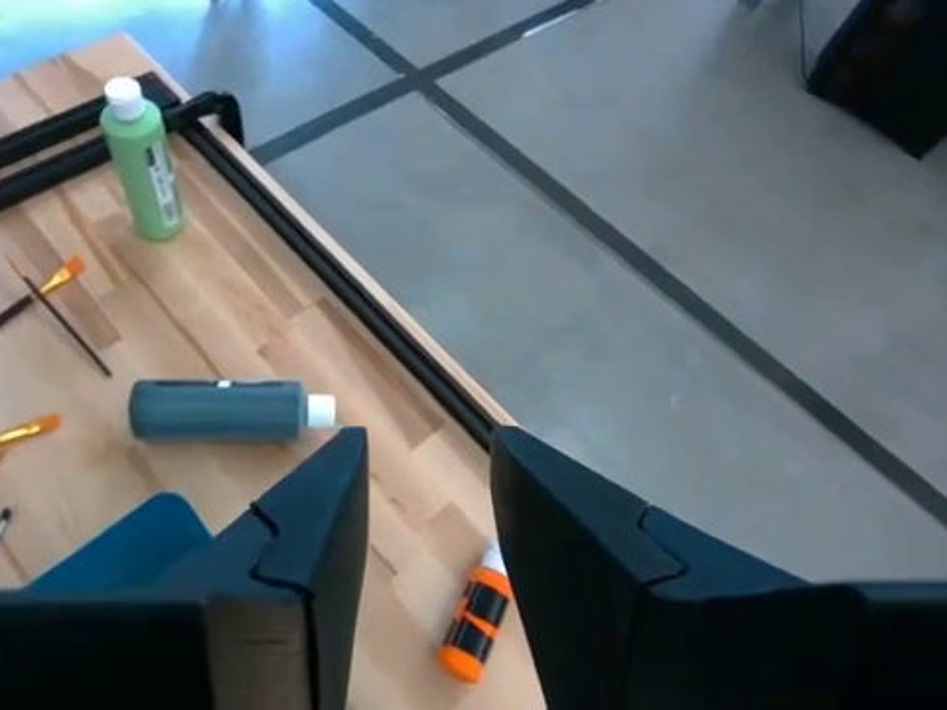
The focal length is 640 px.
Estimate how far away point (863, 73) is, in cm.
217.9
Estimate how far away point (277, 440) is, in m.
0.538
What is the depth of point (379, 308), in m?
0.623
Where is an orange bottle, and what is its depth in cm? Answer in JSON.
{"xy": [490, 594], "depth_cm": 47.4}
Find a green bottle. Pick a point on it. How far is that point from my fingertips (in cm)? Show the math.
Where the fingertips would meet: at (446, 457), depth ~ 10.9 cm
Green bottle: at (135, 129), depth ~ 53.7 cm
Forward = object depth - fingertip depth = 53.7 - 10.9 = 42.8 cm
Right of the fingertips ~ -22.0 cm
Down from the fingertips ~ -20.2 cm
Distance = sqrt(forward**2 + right**2 + down**2) = sqrt(42.8**2 + (-22.0)**2 + (-20.2)**2) = 52.2 cm
